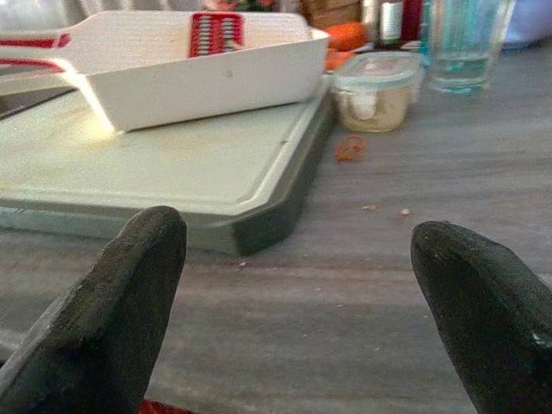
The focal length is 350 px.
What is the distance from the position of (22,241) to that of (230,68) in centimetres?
18.9

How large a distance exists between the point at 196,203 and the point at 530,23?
1.569 ft

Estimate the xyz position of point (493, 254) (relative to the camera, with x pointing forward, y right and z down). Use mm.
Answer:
(73, 44, 10)

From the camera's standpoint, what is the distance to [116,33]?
0.993 feet

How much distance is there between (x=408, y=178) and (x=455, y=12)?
19.5 cm

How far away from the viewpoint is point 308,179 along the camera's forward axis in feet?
0.74

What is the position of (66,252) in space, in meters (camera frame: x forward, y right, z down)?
(0.201, -0.126, 0.026)

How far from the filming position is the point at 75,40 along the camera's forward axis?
29.5cm

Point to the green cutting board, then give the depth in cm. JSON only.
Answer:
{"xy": [173, 173], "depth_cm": 22.4}

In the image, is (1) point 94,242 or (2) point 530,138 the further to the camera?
(2) point 530,138

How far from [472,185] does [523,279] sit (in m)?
0.17

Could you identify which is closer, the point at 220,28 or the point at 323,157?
the point at 323,157

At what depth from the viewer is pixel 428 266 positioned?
0.09m

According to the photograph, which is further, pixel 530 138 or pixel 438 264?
pixel 530 138

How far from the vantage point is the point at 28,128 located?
0.33m

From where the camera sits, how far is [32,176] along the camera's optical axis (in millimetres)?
240

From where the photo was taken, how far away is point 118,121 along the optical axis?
286 mm

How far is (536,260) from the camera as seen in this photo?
0.527ft
